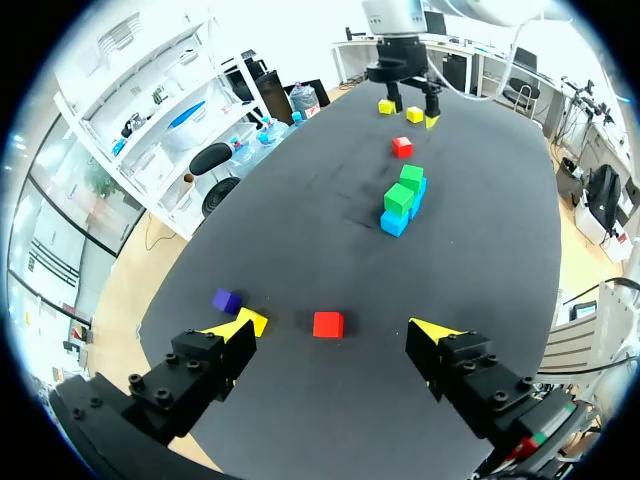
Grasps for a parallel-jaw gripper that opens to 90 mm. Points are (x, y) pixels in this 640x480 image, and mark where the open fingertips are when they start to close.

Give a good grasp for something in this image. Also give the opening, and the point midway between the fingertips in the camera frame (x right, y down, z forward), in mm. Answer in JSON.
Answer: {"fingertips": [[230, 319], [232, 287]], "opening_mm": 53, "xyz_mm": [-156, 94, 298]}

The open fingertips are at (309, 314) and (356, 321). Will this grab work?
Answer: Yes

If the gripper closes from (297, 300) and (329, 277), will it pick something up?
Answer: No

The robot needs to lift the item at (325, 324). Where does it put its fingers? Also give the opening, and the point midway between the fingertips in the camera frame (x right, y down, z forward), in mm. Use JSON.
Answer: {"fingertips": [[311, 326], [351, 326]], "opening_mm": 51, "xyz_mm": [1, 103, 251]}

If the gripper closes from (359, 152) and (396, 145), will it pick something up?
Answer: No

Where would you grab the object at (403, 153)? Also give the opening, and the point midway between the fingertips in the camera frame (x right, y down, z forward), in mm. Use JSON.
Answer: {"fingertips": [[383, 153], [420, 148]], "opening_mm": 79, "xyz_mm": [144, -186, 373]}

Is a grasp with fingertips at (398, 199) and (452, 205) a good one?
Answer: No

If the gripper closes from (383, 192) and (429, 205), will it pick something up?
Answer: Yes

